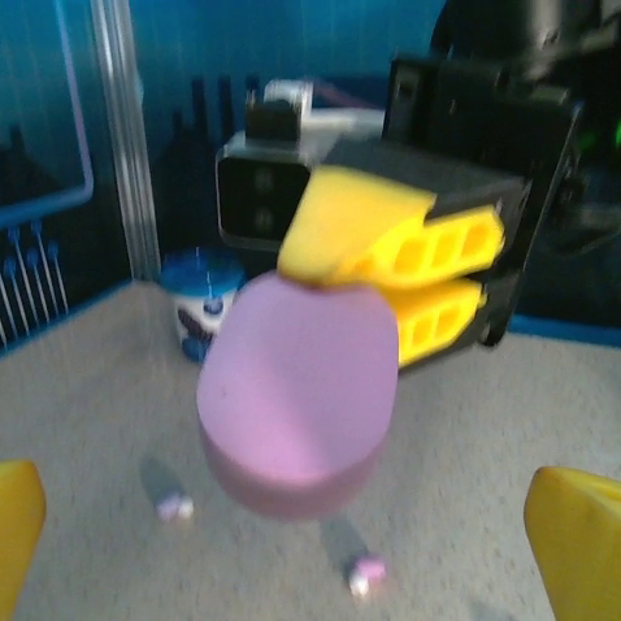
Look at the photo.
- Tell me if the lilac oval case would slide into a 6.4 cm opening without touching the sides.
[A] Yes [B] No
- [A]
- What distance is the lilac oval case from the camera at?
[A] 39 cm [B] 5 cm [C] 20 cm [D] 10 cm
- [D]
